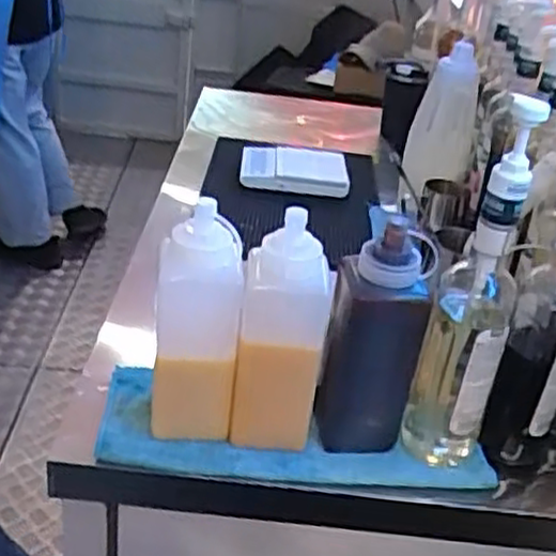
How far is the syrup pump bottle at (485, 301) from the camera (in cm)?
71.2
